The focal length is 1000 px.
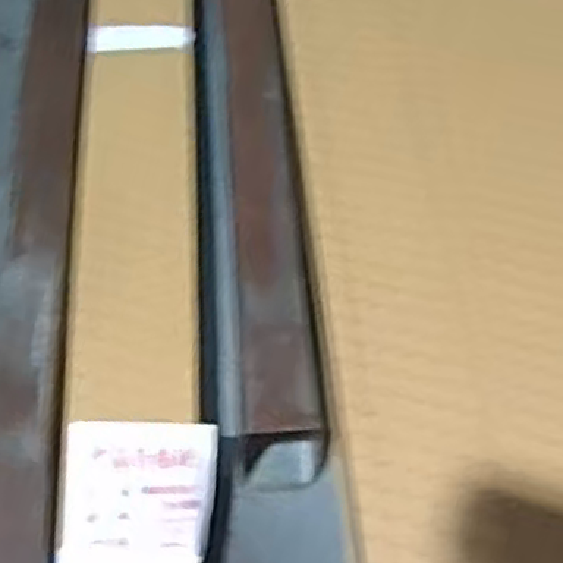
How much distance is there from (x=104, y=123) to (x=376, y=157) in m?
0.183

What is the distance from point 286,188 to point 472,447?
19.8cm

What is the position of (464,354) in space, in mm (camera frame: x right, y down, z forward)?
(100, 40, 567)

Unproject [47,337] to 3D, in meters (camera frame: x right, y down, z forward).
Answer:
(-0.133, 0.032, 0.557)

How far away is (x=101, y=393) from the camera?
0.549 metres

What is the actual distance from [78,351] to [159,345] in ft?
0.153

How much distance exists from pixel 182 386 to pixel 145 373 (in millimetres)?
22

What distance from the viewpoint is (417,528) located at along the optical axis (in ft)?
1.665

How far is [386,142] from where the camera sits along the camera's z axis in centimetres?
66.6

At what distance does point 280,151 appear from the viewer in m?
0.649

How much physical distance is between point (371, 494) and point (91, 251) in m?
0.226

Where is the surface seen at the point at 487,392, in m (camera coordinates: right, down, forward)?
(0.110, 0.060, 0.554)

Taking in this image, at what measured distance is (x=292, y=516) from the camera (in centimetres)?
56.8

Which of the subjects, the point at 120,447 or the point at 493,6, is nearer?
the point at 120,447

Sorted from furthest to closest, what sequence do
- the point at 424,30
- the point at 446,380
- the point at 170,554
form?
1. the point at 424,30
2. the point at 446,380
3. the point at 170,554

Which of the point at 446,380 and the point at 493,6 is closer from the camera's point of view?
the point at 446,380

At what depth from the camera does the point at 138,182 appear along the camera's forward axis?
2.099 ft

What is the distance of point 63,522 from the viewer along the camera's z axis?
50.3 centimetres

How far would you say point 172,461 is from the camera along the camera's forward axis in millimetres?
526

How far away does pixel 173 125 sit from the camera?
0.672 metres

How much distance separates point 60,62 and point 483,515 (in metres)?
0.412

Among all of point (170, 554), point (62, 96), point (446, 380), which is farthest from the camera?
point (62, 96)

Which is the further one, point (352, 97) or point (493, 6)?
point (493, 6)
